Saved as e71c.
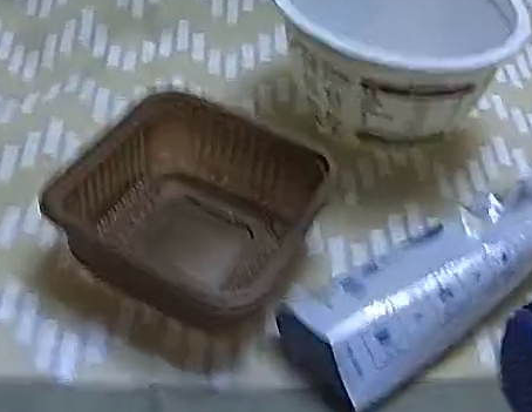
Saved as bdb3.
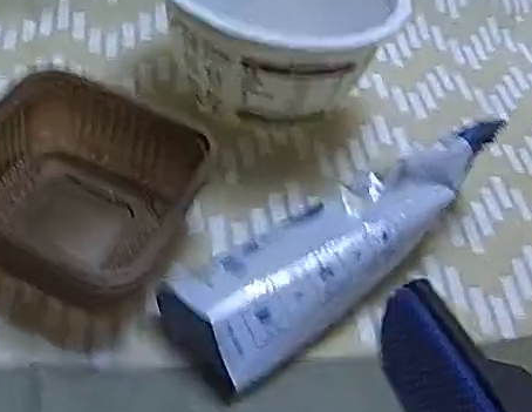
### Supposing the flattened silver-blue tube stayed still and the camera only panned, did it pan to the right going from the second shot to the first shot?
no

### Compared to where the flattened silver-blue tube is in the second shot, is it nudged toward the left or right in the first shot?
right

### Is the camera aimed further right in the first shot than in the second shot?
no

